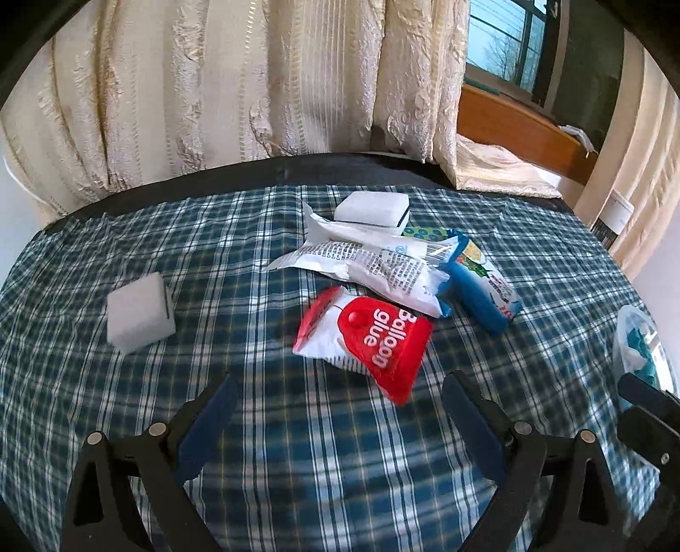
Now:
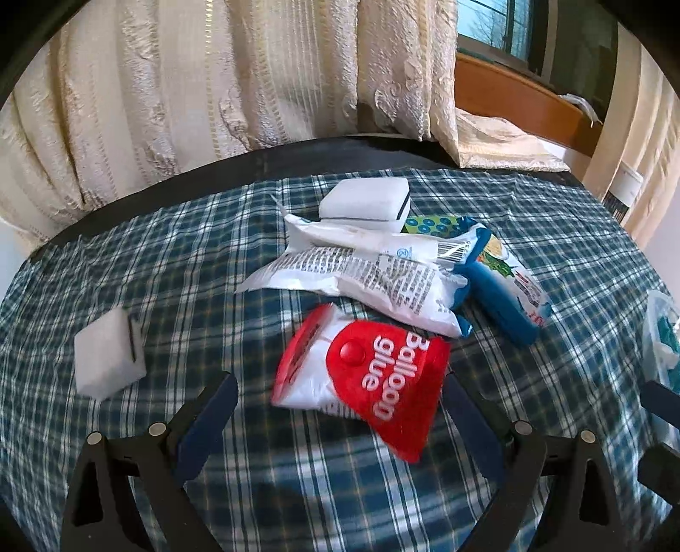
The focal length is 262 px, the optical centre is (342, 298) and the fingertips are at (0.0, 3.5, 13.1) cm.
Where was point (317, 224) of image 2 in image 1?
[334, 223]
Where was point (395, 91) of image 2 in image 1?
[405, 119]
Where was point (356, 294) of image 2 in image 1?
[362, 279]
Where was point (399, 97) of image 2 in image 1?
[408, 124]
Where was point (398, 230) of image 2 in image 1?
[397, 234]
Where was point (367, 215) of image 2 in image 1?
[373, 221]
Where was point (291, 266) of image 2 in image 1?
[314, 252]
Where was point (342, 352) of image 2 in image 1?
[350, 317]
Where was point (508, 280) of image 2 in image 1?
[484, 280]
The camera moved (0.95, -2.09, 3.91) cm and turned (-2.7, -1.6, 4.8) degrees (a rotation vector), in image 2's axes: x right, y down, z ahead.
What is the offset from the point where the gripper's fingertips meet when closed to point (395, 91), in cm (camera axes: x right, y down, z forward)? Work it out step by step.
In image 1: (405, 119)
Lens distortion: too large to triangulate
Depth ≈ 19.8 cm
Right of the camera ≈ 5.3 cm
Down from the camera ≈ -20.8 cm
From the fingertips = (right, down, depth) - fingertips = (5.3, -20.8, 19.8) - (0.0, 3.5, 13.1) = (5.3, -24.3, 6.7) cm
Would closing now pinch that exact spot? no
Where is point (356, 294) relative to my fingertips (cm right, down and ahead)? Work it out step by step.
In image 1: (362, 279)
Lens distortion: small
Corrected for the turn = (362, 279) rotated by (2.7, 1.6, -4.8) degrees = (367, 265)
Shift in y = 265 - 294 = -29 px
Pixels from centre = 265 - 298 = -33 px
Depth = (focal length * move down - pixels from centre * move ahead) / shift = (262 * (-2.09) - (-33) * 3.91) / (-29) = (-547.58 - (-129.03)) / (-29) = -418.55 / (-29) = 14.4 cm
Right of the camera = (x - centre x) * depth / focal length = (356 - 342) * 14.4 / 262 = 0.8 cm
Down from the camera = (y - centre y) * depth / focal length = (294 - 298) * 14.4 / 262 = -0.2 cm
From the fingertips = (right, down, depth) - fingertips = (0.8, -0.2, 14.4) - (0.0, 3.5, 13.1) = (0.8, -3.7, 1.3) cm
Would closing now pinch that exact spot? no
